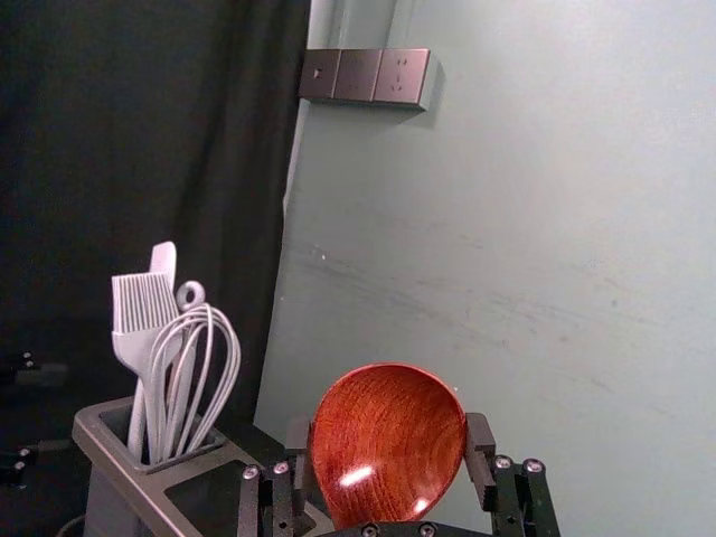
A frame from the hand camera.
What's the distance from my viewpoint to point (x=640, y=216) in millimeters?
584 mm
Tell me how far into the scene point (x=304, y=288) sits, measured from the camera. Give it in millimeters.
921 mm
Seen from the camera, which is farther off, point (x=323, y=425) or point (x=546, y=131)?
Point (x=546, y=131)
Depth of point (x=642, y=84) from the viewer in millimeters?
574 mm
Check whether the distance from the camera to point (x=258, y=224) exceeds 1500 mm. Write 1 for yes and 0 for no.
0
